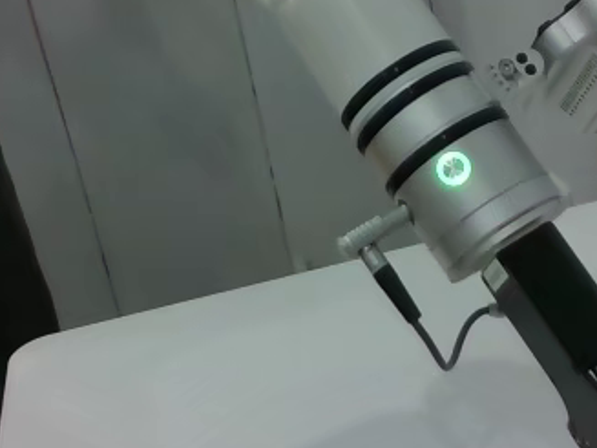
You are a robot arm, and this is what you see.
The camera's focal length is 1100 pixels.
(1) Who is nearer to the camera, the tabletop at [251, 423] or the spot at pixel [128, 267]?
Solution: the tabletop at [251, 423]
(2) Taking 10 ft as the threshold, is the spot at pixel [294, 145] beyond it from the camera? (Y/N)
Solution: N
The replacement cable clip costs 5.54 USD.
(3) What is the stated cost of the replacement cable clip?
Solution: The replacement cable clip costs 5.54 USD.
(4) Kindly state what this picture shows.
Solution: The picture shows a light-coloured robotic arm with a cable attached near its end, positioned above a white surface in front of a grey panelled background.
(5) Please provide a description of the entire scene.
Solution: A silver and white robotic arm with black bands extends down from the top of the image over a smooth white surface. A green light glows on the arm, and a dark cable is plugged into a connector on its side. Grey panels with thin vertical seams form the background.
